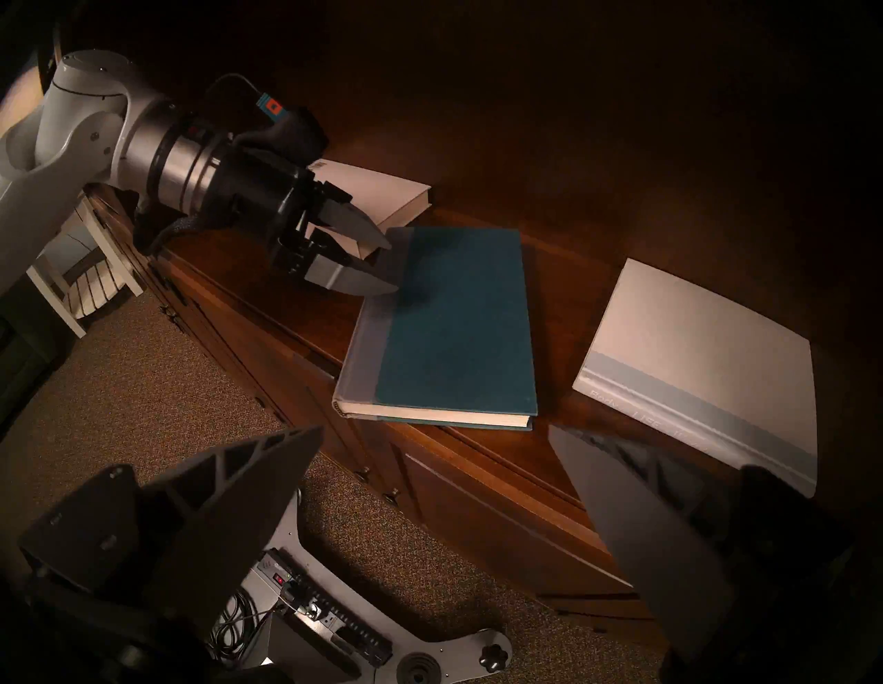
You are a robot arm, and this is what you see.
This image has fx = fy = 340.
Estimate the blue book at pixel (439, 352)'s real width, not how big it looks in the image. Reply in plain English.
Best guess: 6.2 inches.
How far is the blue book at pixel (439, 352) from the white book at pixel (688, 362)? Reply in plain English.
Just about 9.0 inches.
